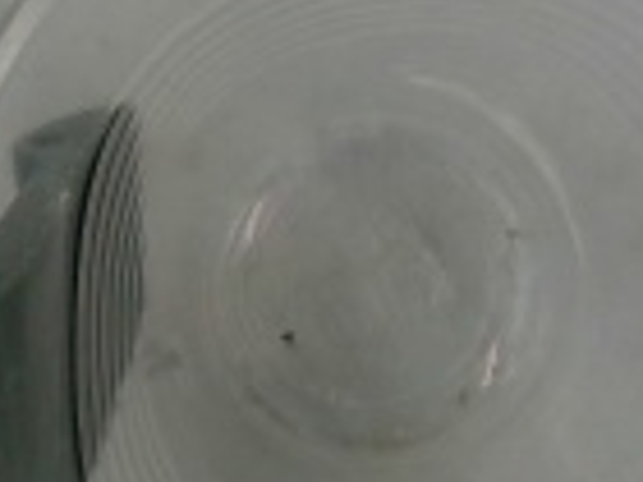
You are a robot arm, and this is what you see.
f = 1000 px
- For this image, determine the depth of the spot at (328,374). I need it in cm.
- Roughly 15.2 cm.
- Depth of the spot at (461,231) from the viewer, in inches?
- Roughly 6.0 in.
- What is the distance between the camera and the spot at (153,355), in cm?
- Roughly 15.1 cm.
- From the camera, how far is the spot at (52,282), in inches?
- Roughly 3.3 in.
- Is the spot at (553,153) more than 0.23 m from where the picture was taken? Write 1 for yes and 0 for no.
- 0
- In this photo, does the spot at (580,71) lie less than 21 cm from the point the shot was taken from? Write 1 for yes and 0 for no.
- 1
